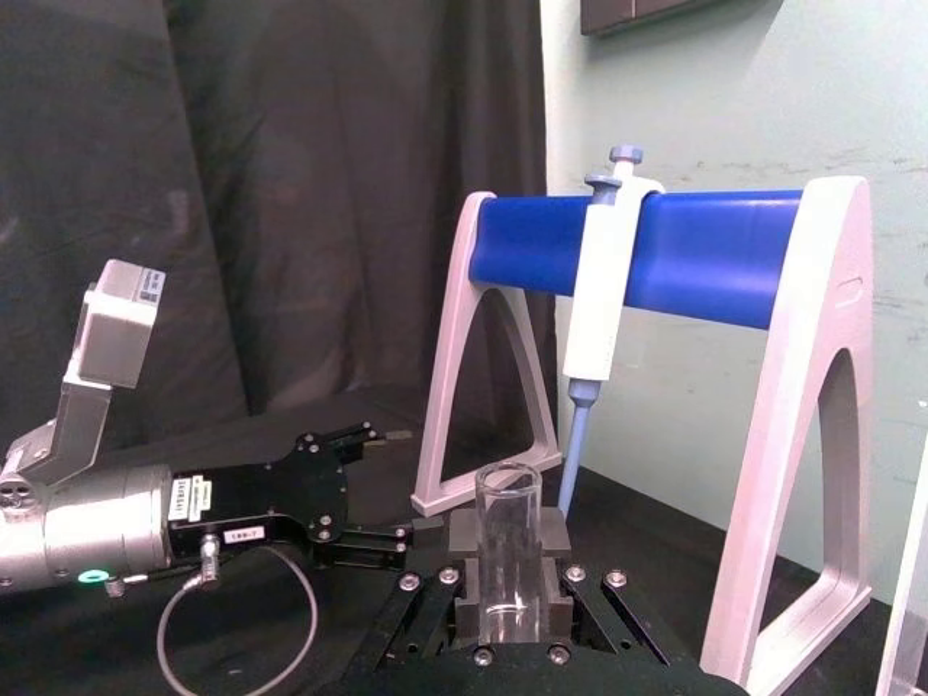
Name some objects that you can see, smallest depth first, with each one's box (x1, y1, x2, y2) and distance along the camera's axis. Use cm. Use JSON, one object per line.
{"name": "white and blue pipette", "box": [558, 145, 664, 516], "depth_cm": 32.5}
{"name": "black curtain", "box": [0, 0, 545, 445], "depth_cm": 72.6}

